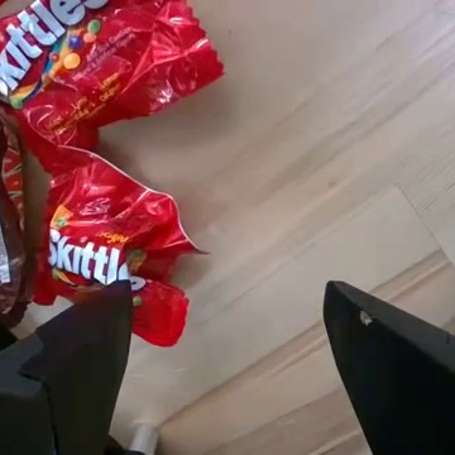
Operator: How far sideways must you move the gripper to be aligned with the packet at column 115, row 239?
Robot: The side-to-side move that centers the gripper on the packet at column 115, row 239 is 1.5 in to the left.
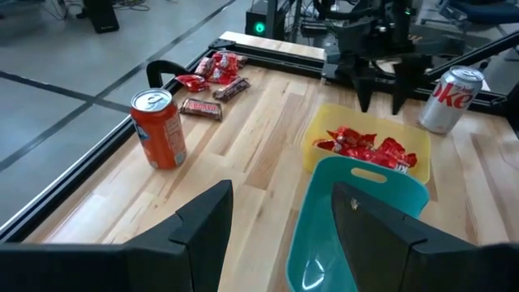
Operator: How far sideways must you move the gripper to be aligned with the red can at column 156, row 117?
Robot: The side-to-side move that centers the gripper on the red can at column 156, row 117 is 6.1 in to the left.
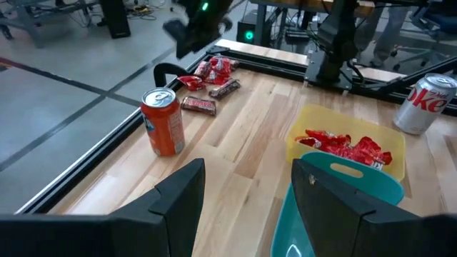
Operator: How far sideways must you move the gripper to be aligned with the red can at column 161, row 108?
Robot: The side-to-side move that centers the gripper on the red can at column 161, row 108 is 4.8 in to the left.
